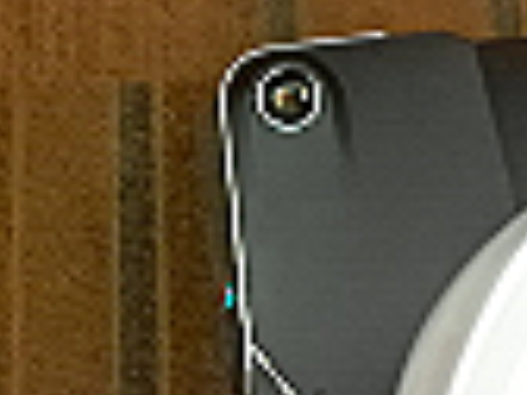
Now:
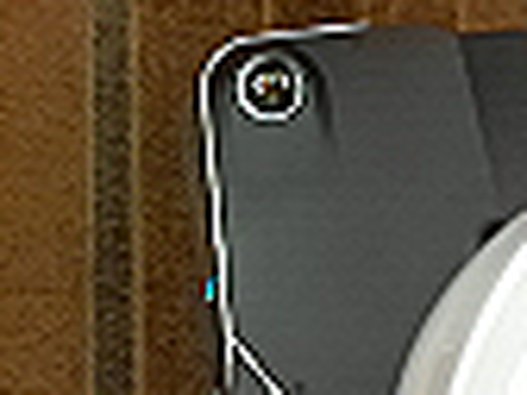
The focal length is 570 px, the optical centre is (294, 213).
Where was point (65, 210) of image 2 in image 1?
[91, 377]
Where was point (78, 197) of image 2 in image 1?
[104, 363]
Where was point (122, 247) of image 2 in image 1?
out of view
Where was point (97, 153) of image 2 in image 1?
[123, 316]
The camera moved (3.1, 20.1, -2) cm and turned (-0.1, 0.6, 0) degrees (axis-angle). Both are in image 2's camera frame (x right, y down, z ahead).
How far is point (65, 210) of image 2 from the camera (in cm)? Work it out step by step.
In image 1: (91, 377)
Lens distortion: small
Without the rotation = (91, 377) rotated by (0.1, -0.6, 0) degrees = (84, 377)
Disparity in y = 377 - 210 = 167 px
Pixels from centre = 377 - 213 = 164 px
Depth = (focal length * move down - pixels from centre * move ahead) / disparity = (570 * 20.1 - 164 * (-2)) / 167 = (11457 - (-328)) / 167 = 11785 / 167 = 70.6 cm
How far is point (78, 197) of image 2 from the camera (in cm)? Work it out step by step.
In image 1: (104, 363)
Lens distortion: small
Without the rotation = (104, 363) rotated by (0.1, -0.6, 0) degrees = (97, 362)
Disparity in y = 362 - 197 = 165 px
Pixels from centre = 362 - 213 = 149 px
Depth = (focal length * move down - pixels from centre * move ahead) / disparity = (570 * 20.1 - 149 * (-2)) / 165 = (11457 - (-298)) / 165 = 11755 / 165 = 71.2 cm
